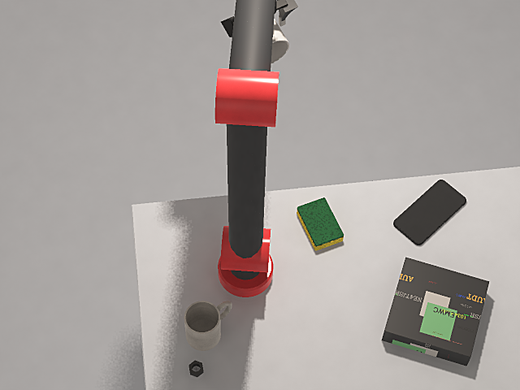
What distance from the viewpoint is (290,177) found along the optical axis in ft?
10.586

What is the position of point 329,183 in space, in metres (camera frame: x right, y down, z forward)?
(0.199, -0.034, 3.219)

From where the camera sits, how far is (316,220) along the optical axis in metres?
2.286

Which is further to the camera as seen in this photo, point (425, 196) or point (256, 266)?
point (425, 196)

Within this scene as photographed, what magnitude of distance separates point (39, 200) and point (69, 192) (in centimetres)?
8.7

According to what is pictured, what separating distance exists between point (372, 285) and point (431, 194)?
0.245 m

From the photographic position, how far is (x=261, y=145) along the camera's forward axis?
177.3 cm

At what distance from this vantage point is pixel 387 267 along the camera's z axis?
7.426ft

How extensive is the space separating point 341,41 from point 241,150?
1.775 metres

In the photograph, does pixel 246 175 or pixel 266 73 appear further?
pixel 246 175

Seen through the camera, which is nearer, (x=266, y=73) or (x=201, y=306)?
(x=266, y=73)

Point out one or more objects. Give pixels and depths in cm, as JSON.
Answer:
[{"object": "sponge", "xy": [319, 223], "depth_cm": 228.2}, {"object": "phone", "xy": [429, 212], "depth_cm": 232.0}]

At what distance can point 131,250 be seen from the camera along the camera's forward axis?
3098 millimetres

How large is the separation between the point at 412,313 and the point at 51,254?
1.267 m

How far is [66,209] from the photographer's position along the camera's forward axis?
3161 mm

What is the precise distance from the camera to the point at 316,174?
3234mm

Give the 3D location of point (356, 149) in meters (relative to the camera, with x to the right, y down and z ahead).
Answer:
(0.280, -0.134, 3.280)

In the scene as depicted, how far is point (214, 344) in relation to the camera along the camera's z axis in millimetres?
2156
